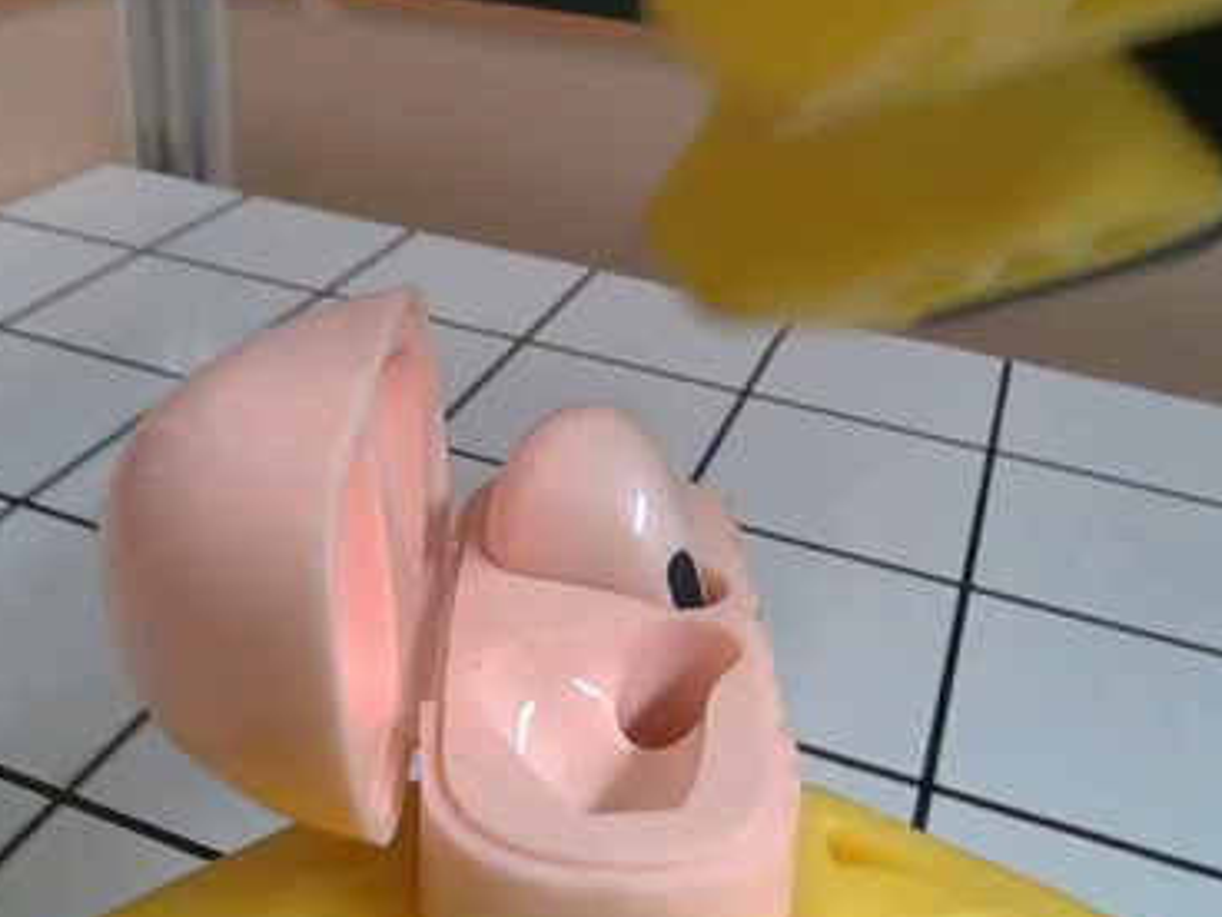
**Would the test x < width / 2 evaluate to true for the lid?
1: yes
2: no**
1

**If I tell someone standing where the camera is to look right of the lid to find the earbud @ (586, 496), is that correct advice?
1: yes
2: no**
1

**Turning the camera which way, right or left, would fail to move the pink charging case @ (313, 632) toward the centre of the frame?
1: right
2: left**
1

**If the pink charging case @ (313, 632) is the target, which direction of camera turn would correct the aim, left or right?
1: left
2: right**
1

